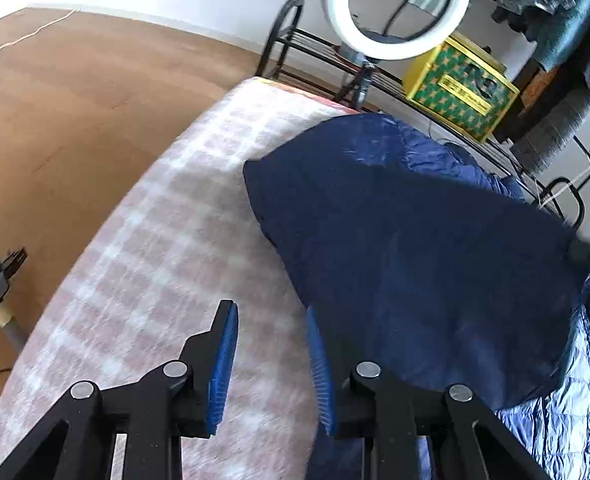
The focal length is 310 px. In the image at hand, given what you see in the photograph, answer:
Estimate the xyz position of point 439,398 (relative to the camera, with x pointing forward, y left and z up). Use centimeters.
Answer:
(6.6, -3.8, -4.0)

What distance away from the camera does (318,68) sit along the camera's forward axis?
127.3 centimetres

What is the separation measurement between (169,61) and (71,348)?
1.213 metres

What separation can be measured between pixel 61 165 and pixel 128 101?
0.337 m

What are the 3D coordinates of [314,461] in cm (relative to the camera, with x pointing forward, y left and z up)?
(16.2, -1.5, -14.2)

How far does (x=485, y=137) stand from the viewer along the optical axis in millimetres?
912

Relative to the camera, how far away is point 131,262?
0.714 feet

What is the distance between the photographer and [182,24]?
1239 mm

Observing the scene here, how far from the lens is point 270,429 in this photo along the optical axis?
188 mm

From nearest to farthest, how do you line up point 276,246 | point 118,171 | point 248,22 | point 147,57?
point 276,246 → point 118,171 → point 147,57 → point 248,22

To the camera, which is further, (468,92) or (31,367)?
(468,92)

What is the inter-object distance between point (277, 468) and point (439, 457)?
0.543 feet

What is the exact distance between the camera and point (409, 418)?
0.191 feet

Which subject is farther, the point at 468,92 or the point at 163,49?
the point at 163,49

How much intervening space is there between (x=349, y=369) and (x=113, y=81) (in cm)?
113.0

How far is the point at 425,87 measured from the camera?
84.9cm

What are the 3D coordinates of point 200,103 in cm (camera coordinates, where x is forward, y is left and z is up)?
(90.1, 30.1, 44.2)

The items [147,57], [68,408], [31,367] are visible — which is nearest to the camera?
[68,408]

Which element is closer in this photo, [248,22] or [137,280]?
[137,280]

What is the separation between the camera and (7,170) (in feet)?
1.637

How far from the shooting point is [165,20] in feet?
4.020

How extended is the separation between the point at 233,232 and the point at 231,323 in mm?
177

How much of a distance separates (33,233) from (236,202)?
1.644 feet
